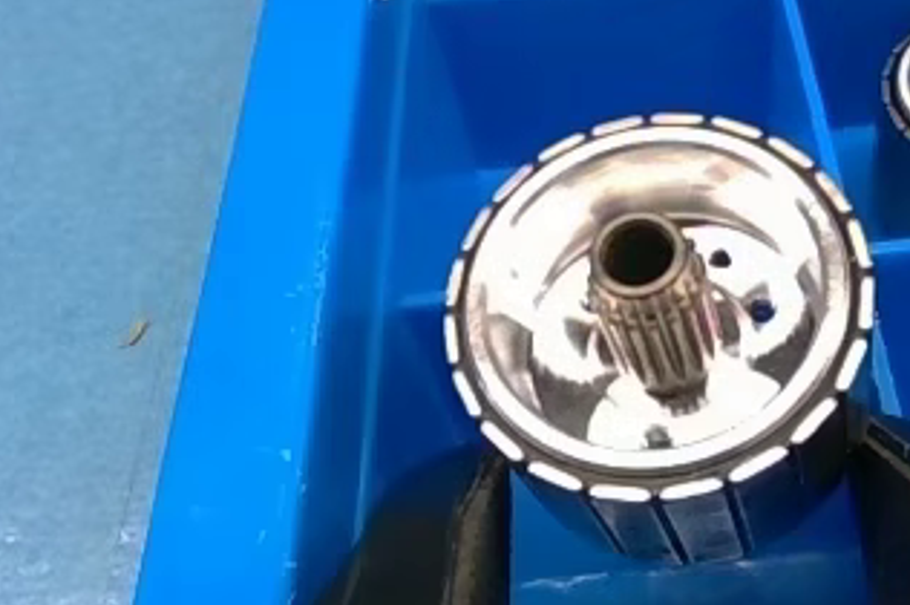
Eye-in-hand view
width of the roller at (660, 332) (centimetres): 3.9
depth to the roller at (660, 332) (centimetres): 9.7
